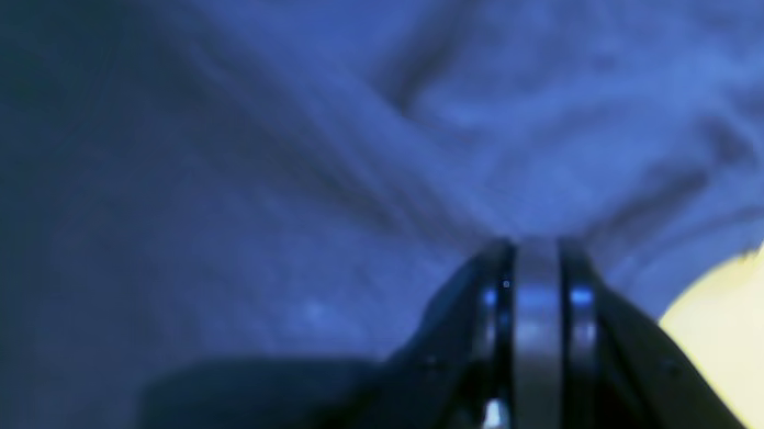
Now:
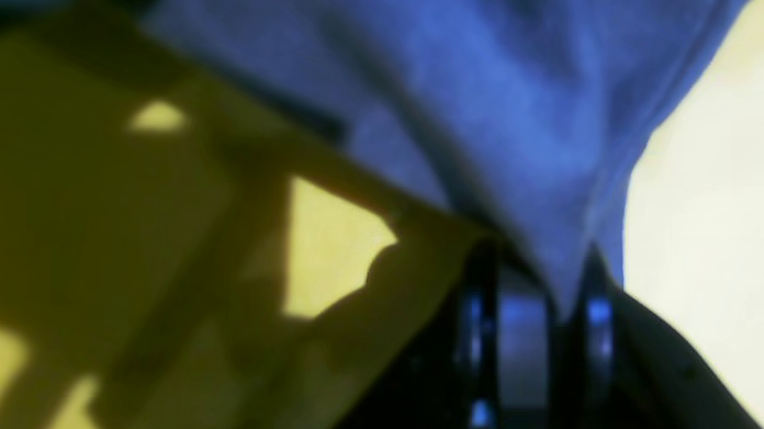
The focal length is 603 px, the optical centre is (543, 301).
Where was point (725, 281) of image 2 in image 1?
out of view
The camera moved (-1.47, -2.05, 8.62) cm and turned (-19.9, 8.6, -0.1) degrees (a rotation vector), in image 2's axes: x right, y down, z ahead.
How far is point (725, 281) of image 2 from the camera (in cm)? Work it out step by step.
In image 1: out of view, so can't triangulate
Depth ~ 20.1 cm
